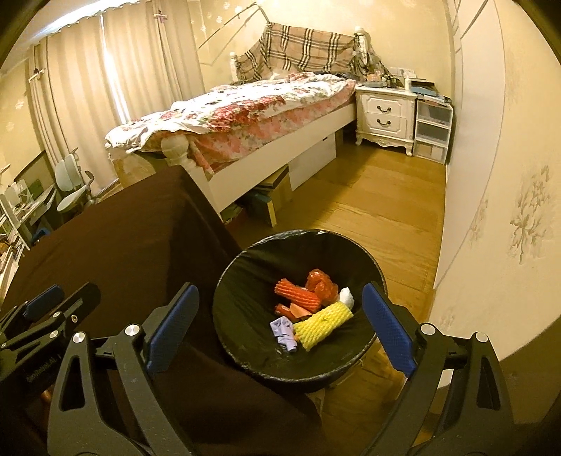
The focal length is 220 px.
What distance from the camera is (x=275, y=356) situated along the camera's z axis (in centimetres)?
28.0

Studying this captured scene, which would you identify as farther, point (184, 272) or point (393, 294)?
point (393, 294)

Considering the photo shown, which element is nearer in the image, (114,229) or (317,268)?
(114,229)

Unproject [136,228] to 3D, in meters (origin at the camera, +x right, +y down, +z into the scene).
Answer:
(-0.223, 0.004, 0.279)

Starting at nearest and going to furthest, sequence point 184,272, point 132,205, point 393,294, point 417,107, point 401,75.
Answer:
point 184,272, point 132,205, point 393,294, point 417,107, point 401,75

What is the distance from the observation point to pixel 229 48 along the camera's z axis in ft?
7.56

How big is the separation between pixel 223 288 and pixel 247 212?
2.876 ft

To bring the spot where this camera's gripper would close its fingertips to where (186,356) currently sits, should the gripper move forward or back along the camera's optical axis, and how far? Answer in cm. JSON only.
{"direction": "forward", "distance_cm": 2.4}

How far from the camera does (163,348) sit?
64 mm

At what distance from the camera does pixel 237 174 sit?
0.90m

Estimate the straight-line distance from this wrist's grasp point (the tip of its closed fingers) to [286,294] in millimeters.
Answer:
269

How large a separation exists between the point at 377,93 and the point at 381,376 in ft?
6.09

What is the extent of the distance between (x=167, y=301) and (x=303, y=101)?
1174 mm

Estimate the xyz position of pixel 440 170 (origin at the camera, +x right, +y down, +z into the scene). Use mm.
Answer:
(1272, -446, 1344)

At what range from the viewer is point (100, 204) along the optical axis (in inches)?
15.92

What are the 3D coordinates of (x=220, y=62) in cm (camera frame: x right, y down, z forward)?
(-94.9, -254.5, 256.1)

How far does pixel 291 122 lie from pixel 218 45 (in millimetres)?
2739

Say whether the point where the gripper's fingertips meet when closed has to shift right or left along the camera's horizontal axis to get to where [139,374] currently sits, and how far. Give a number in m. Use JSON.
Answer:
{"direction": "left", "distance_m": 0.043}

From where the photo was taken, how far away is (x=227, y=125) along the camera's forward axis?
0.73m

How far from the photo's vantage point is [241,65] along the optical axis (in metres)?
2.30

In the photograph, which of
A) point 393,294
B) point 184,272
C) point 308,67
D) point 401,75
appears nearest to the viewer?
point 184,272

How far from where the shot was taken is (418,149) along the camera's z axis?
1.51 metres

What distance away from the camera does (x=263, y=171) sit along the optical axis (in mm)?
1031

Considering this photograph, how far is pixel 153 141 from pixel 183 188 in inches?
15.60

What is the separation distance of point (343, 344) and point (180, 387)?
0.22 meters

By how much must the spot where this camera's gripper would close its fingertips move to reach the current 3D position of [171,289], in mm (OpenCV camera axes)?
(-113, 28, 64)

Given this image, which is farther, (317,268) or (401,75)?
(401,75)
